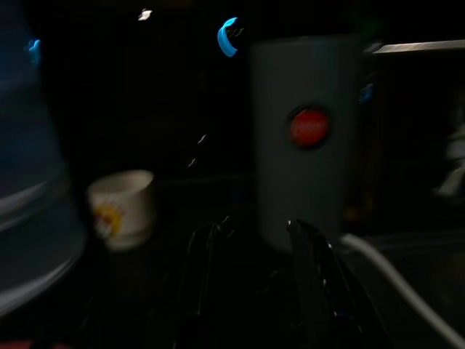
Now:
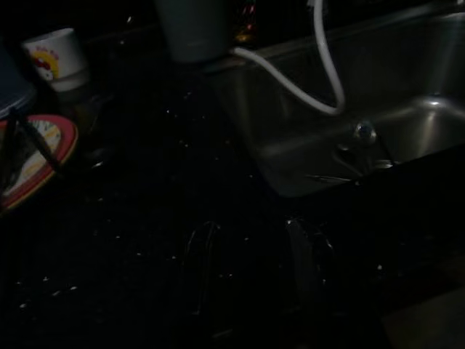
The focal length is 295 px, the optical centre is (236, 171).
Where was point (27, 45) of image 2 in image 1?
[93, 195]
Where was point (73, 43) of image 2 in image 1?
[147, 198]
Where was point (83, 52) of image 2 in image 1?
[155, 204]
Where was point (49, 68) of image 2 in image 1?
[109, 222]
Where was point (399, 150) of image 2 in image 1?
out of view
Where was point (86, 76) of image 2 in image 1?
[148, 234]
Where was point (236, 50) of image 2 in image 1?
[346, 238]
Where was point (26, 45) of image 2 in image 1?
[92, 195]
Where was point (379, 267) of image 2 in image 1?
out of view
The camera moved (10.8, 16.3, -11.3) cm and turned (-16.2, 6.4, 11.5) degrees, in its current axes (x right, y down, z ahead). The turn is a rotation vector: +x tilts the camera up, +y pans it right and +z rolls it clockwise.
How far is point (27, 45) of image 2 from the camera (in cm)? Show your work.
In image 1: (93, 195)
Lens distortion: small
Without the rotation = (93, 195) rotated by (16.2, -6.4, -11.5) degrees = (49, 144)
Parallax in y = 144 - 45 = 99 px
Pixels from centre = 144 - 171 = -27 px
Depth = (focal length * move down - pixels from centre * move ahead) / parallax = (295 * 16.3 - (-27) * (-11.3)) / 99 = (4808.5 - 305.1) / 99 = 4503.4 / 99 = 45.5 cm
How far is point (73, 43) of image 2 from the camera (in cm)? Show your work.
In image 1: (147, 198)
Lens distortion: small
Without the rotation = (147, 198) rotated by (16.2, -6.4, -11.5) degrees = (108, 135)
Parallax in y = 135 - 43 = 92 px
Pixels from centre = 135 - 171 = -36 px
Depth = (focal length * move down - pixels from centre * move ahead) / parallax = (295 * 16.3 - (-36) * (-11.3)) / 92 = (4808.5 - 406.8) / 92 = 4401.7 / 92 = 47.8 cm
